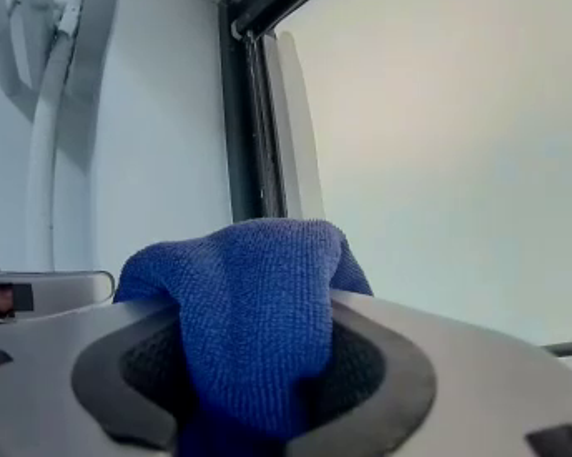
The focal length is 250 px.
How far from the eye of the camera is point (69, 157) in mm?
868

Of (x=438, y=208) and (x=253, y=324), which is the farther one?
(x=438, y=208)

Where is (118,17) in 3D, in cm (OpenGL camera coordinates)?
(-33.1, 40.2, -31.2)

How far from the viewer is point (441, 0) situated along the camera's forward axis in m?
0.258

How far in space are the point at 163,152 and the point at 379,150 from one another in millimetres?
380

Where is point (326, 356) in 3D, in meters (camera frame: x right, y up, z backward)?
(0.014, -0.044, -0.087)

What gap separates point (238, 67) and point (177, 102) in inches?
6.87

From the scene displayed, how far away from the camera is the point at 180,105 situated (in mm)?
425

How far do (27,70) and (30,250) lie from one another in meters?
0.967

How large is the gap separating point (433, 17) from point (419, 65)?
3.34 inches

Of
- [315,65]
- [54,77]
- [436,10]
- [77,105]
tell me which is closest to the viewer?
[436,10]

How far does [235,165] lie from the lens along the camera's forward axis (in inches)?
19.10

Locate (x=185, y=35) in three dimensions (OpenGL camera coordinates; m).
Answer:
(-0.224, 0.425, -0.422)

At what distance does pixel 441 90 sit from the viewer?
305 mm

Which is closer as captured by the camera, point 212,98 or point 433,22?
point 433,22

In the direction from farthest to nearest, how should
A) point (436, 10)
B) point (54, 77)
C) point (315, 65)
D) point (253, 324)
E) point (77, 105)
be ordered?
point (77, 105)
point (54, 77)
point (315, 65)
point (436, 10)
point (253, 324)

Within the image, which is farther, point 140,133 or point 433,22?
point 140,133

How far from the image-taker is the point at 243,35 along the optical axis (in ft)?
1.516

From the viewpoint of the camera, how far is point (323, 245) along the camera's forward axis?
10.0cm

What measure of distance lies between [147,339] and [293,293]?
0.048 metres

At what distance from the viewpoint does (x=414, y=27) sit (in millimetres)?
301

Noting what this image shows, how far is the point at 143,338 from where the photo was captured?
69 millimetres

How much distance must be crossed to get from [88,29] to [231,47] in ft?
2.516
